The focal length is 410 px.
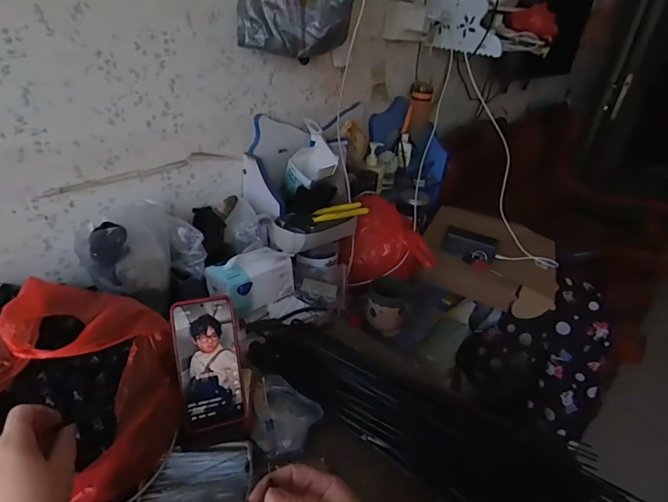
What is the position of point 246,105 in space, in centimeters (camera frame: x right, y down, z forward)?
(-18.5, -30.9, 87.9)

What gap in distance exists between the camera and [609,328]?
1131 mm

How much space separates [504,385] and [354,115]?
0.968m

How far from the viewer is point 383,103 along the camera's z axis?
123.6 cm

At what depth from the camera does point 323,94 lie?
1.031m

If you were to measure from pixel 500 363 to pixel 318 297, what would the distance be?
77.6 centimetres

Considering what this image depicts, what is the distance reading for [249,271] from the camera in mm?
761

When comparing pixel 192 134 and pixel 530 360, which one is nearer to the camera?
pixel 192 134

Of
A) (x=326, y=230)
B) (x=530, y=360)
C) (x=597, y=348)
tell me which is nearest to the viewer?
(x=326, y=230)

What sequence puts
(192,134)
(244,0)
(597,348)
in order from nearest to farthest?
(244,0)
(192,134)
(597,348)

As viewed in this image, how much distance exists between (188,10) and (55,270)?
1.670 feet

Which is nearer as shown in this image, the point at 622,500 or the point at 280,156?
the point at 622,500

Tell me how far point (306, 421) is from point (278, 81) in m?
0.703

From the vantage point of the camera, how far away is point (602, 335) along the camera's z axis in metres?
1.138

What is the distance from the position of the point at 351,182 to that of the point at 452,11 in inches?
23.50

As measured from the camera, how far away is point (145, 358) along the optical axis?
0.505m

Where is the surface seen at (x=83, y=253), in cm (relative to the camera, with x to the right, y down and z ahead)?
(-39.5, 0.4, 65.3)

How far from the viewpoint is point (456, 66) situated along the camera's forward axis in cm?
135.2

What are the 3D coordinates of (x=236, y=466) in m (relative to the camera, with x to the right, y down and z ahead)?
(-0.123, 0.272, 0.523)

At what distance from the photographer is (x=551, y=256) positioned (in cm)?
106.2

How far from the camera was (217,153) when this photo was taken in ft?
2.863

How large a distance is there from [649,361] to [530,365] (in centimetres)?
29.9
